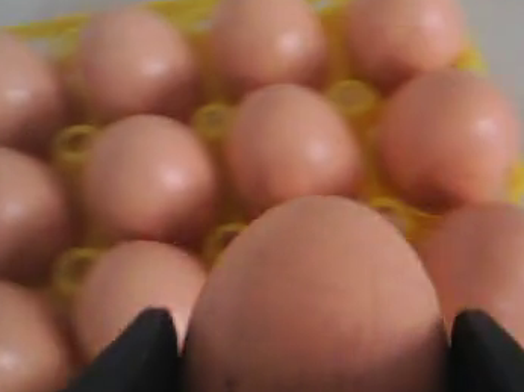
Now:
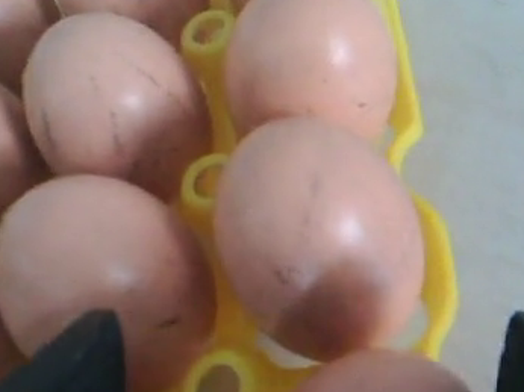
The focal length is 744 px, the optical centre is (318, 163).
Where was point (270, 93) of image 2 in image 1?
[430, 154]
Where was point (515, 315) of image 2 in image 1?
on the gripper
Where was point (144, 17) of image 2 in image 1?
[296, 83]
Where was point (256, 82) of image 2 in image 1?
[418, 145]
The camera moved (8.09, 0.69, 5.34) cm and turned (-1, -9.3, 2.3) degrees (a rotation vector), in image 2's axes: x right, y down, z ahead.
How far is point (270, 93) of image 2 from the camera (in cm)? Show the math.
Same point in image 1: (430, 154)
Lens distortion: small
Corrected for the turn = (430, 154) rotated by (1, 9.3, -2.3) degrees = (557, 133)
Disparity in x = 557 − 270 = 287 px
Pixels from centre = 557 − 318 = 239 px
Depth = (focal length × move right − pixels from centre × move ahead) / disparity = (744 × 8.09 − 239 × 5.34) / 287 = (6018.96 − 1276.26) / 287 = 4742.7 / 287 = 16.5 cm
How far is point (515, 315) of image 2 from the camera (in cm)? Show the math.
Same point in image 1: it moves with the camera, so can't triangulate
Estimated depth ≈ 11.5 cm
